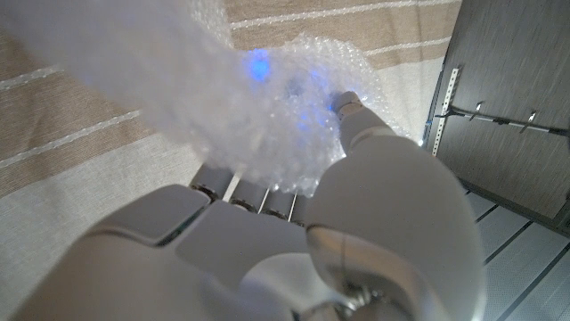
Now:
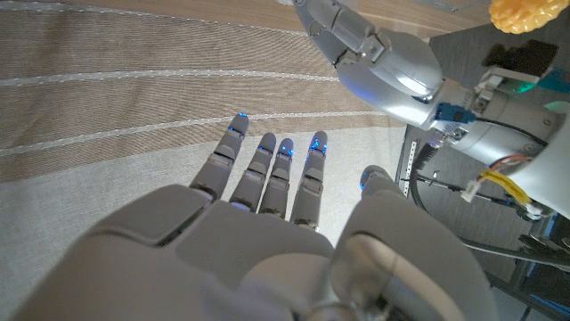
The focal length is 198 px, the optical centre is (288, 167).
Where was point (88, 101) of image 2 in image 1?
[77, 92]
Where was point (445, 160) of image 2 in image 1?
[495, 86]
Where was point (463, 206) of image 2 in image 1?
[510, 141]
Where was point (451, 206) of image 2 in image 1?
[494, 142]
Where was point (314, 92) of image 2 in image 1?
[323, 33]
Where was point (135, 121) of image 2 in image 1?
[130, 105]
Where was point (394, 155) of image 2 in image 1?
[427, 95]
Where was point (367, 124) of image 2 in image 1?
[392, 62]
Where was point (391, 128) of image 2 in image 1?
[424, 62]
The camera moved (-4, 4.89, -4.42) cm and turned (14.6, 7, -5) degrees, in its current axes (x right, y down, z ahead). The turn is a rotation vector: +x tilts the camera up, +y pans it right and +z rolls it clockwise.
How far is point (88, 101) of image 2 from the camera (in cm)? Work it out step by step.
Same point in image 1: (77, 92)
Lens distortion: small, but non-square pixels can throw off triangulation
Depth ≈ 40.7 cm
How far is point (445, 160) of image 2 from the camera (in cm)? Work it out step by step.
Same point in image 1: (495, 86)
Lens distortion: small, but non-square pixels can throw off triangulation
Depth ≈ 173.9 cm
